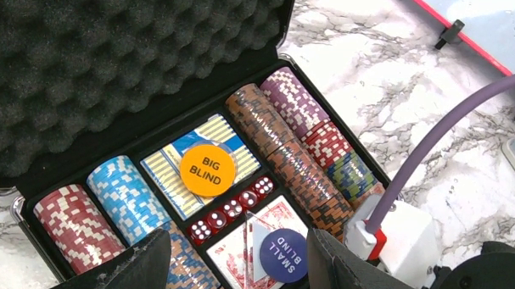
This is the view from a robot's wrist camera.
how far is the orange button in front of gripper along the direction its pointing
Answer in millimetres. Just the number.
141

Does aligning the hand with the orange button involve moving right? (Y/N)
N.

